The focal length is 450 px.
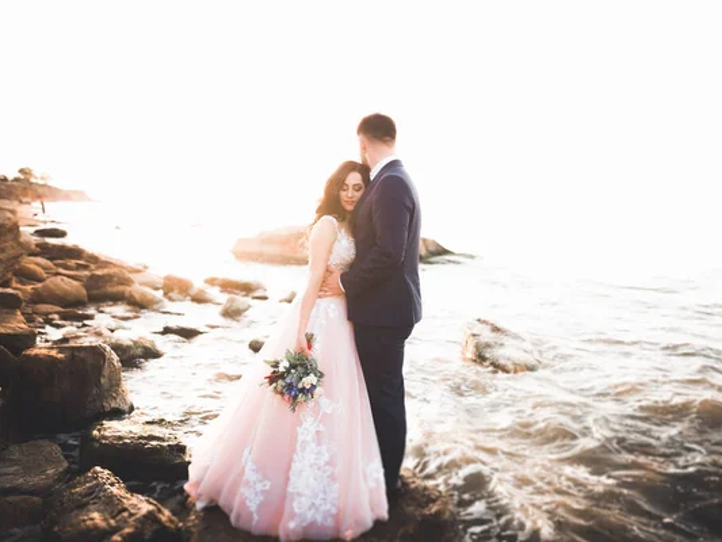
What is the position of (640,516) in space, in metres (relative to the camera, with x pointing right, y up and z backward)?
(2.56, -2.26, -4.01)

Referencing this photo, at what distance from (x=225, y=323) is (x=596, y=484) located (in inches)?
367

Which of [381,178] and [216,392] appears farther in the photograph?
[216,392]

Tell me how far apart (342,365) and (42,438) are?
3826mm

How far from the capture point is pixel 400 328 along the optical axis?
3.61m

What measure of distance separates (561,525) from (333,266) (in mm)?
3063

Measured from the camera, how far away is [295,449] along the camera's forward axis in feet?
11.4

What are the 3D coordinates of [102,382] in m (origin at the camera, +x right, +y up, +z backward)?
(-3.15, -1.36, -5.54)

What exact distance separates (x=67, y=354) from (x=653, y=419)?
25.1 feet

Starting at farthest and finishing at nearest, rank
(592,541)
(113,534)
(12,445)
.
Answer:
(12,445)
(592,541)
(113,534)

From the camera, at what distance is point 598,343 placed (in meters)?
9.81

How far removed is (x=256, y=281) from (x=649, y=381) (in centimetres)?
1300

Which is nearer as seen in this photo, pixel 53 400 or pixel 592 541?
pixel 592 541

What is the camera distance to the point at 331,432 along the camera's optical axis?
3.52 m

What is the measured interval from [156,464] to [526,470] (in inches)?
152

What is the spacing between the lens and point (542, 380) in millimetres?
7725

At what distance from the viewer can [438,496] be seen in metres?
4.10

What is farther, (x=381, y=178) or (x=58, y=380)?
(x=58, y=380)

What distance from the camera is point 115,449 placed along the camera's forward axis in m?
4.34

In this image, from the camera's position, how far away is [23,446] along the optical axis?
4.65m

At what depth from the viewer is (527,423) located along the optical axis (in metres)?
6.09

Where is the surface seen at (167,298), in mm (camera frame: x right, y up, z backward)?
(-6248, -895, -14618)

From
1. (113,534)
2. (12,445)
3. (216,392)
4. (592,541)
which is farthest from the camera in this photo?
(216,392)
